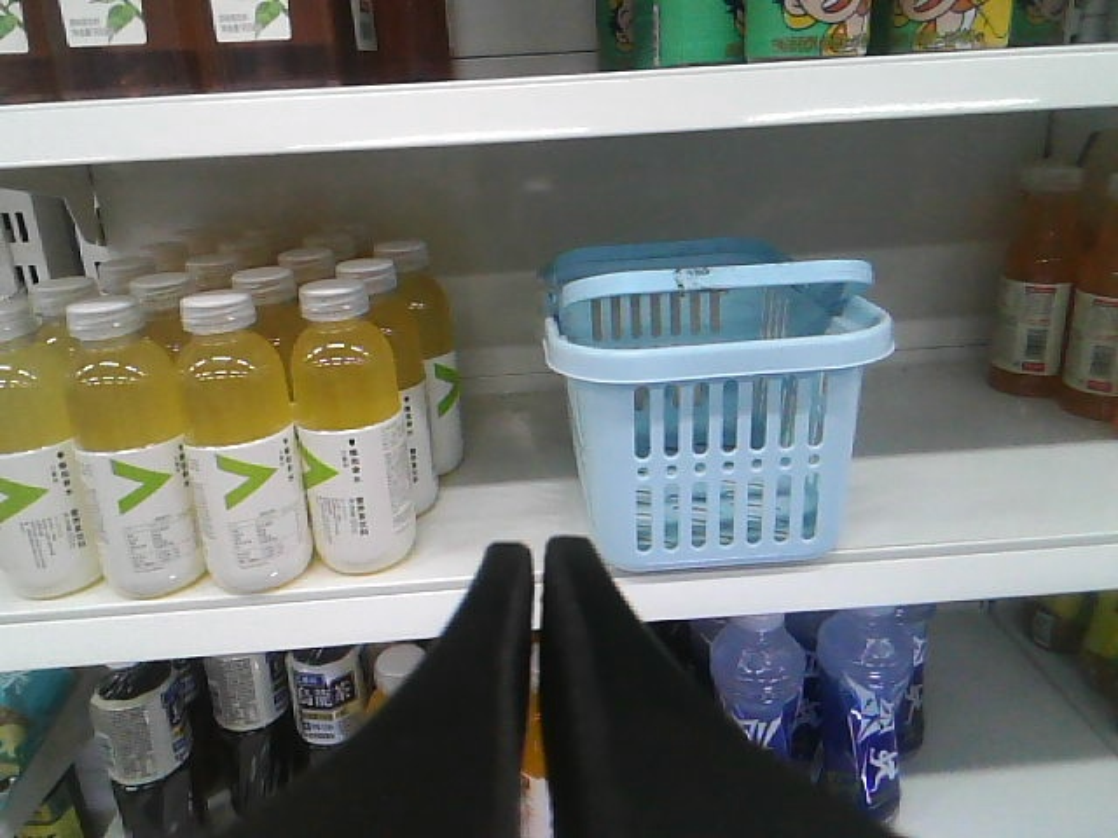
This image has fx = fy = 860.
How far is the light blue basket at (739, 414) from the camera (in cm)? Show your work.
Physical size ≈ 16.3 cm
Edges: (572, 424), (856, 408)
Size in pixels = sqrt((856 - 572)^2 + (424 - 408)^2) = 284 px
Depth = focal length * physical size / size in pixels = 860 * 16.3 / 284 = 49.4 cm
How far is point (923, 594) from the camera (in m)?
0.551
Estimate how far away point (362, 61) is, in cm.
64.2
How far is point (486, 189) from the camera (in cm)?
80.8
